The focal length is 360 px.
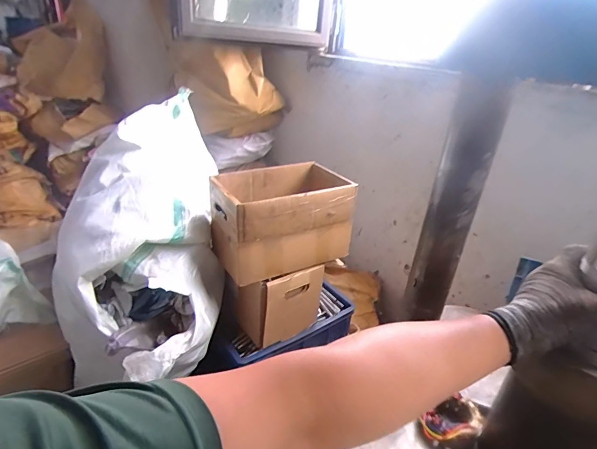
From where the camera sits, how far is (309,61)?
1435 mm

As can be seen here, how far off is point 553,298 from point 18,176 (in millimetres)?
1889

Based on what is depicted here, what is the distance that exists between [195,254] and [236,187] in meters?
0.190

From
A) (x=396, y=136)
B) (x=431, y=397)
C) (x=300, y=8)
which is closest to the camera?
(x=431, y=397)

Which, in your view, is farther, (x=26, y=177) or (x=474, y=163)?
(x=26, y=177)

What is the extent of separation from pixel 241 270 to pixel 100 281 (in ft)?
0.930

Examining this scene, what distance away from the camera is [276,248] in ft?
2.642

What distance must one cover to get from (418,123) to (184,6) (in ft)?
2.867

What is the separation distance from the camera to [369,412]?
0.298 metres

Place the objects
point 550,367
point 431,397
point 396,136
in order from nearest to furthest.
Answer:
point 431,397 < point 550,367 < point 396,136

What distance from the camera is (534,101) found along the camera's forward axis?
0.869 m

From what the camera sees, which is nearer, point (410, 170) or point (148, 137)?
point (148, 137)

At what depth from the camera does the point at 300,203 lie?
78.2cm

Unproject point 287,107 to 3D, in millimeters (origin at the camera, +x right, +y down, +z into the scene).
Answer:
(-46, -506, 1569)

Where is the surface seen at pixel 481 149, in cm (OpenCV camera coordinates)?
(22.8, -9.3, 45.0)

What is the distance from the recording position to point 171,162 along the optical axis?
3.739 ft

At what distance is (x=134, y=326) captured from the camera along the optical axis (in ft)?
2.504

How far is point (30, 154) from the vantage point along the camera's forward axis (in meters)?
1.599

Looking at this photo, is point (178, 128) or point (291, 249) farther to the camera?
point (178, 128)

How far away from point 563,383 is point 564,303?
11.7cm

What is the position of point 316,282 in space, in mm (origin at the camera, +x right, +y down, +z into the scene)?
(45, 148, 926)

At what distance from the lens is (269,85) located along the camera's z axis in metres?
1.453

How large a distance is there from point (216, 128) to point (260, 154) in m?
0.226
